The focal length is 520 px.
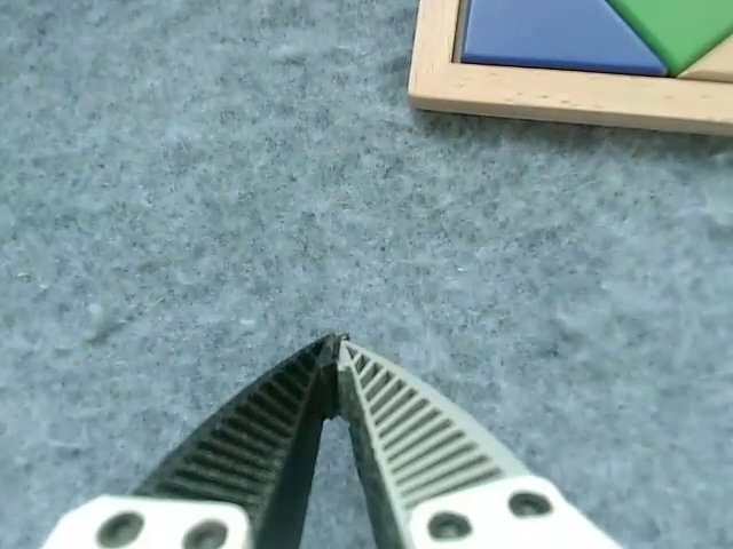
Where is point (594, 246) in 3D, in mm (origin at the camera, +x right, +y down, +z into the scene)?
(56, -7, 127)

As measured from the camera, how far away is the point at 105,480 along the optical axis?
141 mm

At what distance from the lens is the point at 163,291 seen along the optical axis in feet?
0.467

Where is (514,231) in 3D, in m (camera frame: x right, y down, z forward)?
(0.037, -0.011, 0.130)

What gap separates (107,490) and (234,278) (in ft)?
0.220

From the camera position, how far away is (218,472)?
85mm

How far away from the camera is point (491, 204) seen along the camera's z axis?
0.132 meters

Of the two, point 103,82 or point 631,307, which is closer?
point 631,307

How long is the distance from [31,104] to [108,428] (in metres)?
0.097

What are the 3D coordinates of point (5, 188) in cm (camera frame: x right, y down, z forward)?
(-10.6, -2.6, 15.3)

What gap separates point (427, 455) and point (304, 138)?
0.292ft

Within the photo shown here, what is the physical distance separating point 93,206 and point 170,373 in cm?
5.2

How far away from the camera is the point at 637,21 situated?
119 millimetres

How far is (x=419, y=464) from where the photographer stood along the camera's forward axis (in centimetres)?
8.7

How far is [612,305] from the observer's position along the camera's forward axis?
0.412 feet

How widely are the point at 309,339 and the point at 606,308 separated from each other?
0.074m

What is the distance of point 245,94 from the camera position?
14.3 cm

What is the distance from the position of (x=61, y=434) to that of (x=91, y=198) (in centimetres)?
6.6

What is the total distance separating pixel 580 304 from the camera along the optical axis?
12.7 centimetres
